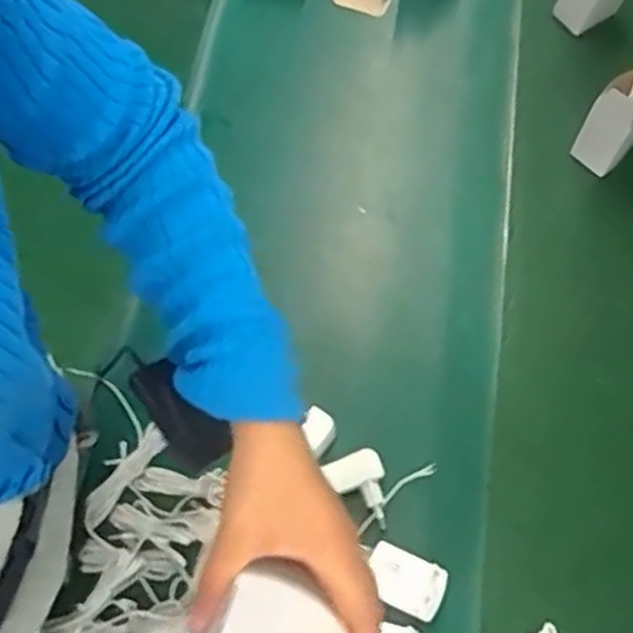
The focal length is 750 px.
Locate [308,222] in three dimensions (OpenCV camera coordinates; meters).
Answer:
(-0.007, -0.094, 0.747)

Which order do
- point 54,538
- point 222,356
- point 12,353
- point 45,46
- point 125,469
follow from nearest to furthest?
1. point 45,46
2. point 12,353
3. point 222,356
4. point 54,538
5. point 125,469

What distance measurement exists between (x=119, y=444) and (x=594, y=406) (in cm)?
47.3

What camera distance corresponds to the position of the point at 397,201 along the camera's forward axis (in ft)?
2.452

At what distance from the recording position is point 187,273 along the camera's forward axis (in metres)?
0.421

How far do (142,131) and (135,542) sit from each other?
341mm

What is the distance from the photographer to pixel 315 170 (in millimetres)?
761

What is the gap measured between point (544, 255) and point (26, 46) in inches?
24.91

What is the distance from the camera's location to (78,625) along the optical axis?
0.590 metres

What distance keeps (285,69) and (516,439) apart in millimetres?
472

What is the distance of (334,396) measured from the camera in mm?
703

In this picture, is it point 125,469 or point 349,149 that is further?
point 349,149

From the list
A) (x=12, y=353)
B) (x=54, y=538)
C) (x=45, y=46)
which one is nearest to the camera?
(x=45, y=46)

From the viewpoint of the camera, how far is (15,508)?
0.452m

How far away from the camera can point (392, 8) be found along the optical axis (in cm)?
83.8

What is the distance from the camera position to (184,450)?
0.442 meters

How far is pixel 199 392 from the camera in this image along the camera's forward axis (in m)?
0.418

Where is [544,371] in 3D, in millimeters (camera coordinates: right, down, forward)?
(247, 59, 802)

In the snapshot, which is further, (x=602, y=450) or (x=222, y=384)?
(x=602, y=450)

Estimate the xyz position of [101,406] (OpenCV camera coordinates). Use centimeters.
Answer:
(-18.3, 7.6, 66.9)

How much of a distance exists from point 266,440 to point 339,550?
0.068m

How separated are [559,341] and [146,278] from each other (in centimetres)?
51.0

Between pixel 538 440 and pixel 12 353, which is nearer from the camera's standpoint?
pixel 12 353
